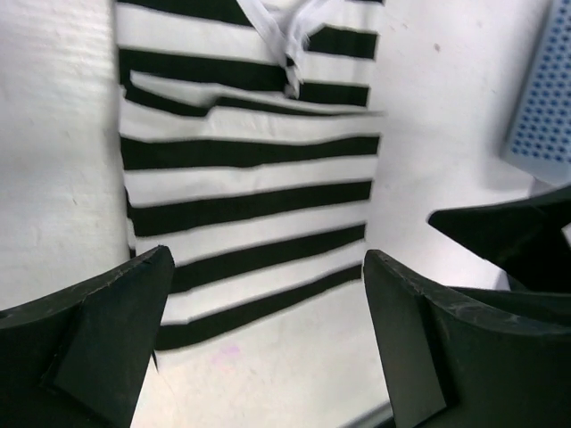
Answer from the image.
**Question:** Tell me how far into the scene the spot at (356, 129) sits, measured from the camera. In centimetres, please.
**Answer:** About 30.3 centimetres

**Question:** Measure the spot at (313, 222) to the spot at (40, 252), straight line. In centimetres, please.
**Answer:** About 20.3 centimetres

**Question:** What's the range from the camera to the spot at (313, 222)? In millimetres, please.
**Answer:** About 312 millimetres

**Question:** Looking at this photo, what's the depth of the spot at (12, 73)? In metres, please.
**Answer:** About 0.162 metres

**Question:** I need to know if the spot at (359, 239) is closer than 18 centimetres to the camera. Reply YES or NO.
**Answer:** NO

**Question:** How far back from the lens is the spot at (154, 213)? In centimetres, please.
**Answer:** About 22.3 centimetres

